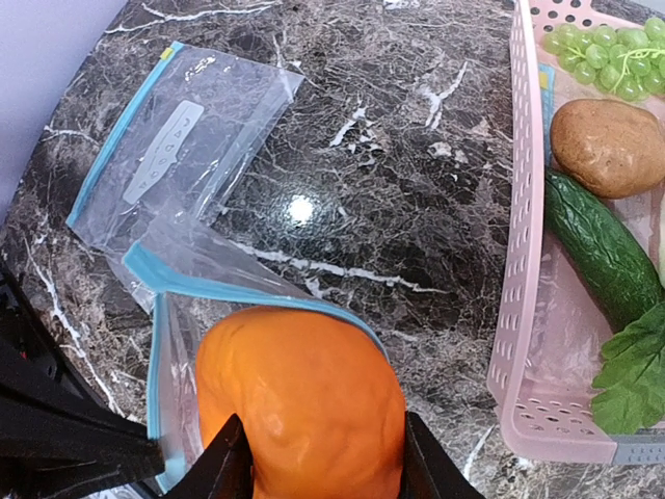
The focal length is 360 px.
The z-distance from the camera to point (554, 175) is 181 millimeters.
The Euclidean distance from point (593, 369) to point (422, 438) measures 189 millimeters.
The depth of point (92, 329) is 289 millimeters.
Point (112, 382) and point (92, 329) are 56 millimeters apart.
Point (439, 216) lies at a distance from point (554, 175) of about 81 millimeters.
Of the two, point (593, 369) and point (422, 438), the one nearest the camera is point (422, 438).
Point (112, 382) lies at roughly 274 millimeters from the camera.
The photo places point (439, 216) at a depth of 227 millimeters.
